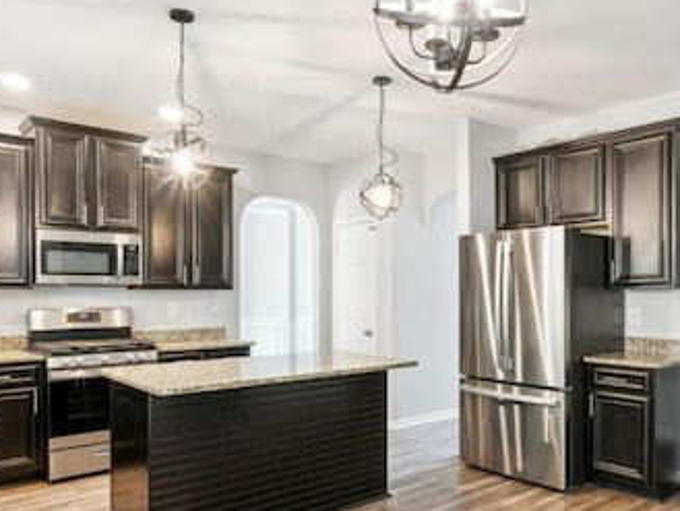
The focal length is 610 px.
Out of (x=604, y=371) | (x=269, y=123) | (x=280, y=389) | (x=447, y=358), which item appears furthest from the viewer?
(x=447, y=358)

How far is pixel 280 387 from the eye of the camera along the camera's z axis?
134 inches

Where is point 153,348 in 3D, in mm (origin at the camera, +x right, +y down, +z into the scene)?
(-1465, 755, 4934)

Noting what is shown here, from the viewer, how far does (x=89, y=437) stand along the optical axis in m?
4.55

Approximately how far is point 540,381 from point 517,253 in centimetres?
92

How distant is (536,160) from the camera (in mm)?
4822

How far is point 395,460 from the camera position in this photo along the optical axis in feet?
15.7

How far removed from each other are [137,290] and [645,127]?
4.25 meters

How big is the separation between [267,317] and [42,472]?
14.1 feet

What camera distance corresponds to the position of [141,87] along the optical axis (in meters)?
4.62

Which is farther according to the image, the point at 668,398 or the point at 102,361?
the point at 102,361

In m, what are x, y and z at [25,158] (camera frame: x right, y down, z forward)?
(-2.29, -0.69, 4.72)

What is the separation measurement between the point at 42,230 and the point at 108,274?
1.83 ft

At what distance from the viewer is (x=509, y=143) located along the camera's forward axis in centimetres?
542

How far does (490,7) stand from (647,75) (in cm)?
285

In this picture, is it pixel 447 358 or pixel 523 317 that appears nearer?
pixel 523 317

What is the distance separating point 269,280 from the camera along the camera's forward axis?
8612 mm

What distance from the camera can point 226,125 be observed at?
17.9 feet

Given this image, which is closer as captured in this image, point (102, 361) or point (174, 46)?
point (174, 46)

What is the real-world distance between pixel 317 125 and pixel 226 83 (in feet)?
3.74

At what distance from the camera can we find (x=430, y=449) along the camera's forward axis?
5078 millimetres

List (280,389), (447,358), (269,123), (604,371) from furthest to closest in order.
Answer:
1. (447,358)
2. (269,123)
3. (604,371)
4. (280,389)

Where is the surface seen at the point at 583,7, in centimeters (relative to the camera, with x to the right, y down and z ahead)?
(125, -126, 314)
